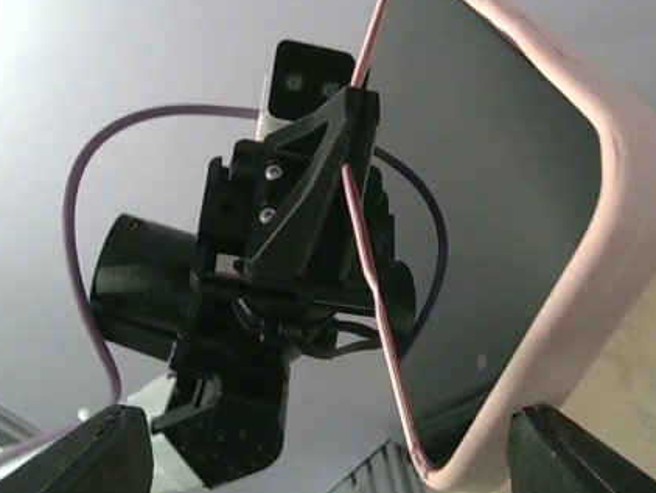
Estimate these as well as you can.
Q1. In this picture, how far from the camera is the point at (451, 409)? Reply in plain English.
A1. Its depth is about 4.4 inches.

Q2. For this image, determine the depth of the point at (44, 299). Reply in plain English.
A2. Looks like 28.0 inches.

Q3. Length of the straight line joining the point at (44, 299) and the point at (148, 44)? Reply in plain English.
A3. roughly 12.8 inches

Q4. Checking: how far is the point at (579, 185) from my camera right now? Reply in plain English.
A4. Maybe 3.2 inches.

